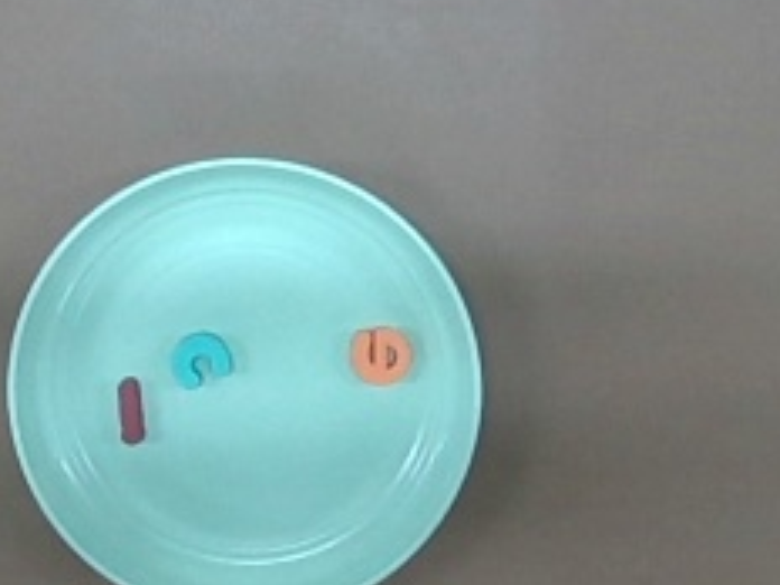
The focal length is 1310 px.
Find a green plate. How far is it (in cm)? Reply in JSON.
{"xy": [260, 485], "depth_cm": 57.1}
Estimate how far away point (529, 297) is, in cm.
56.8
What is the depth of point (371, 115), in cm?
56.0
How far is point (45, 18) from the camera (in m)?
0.556
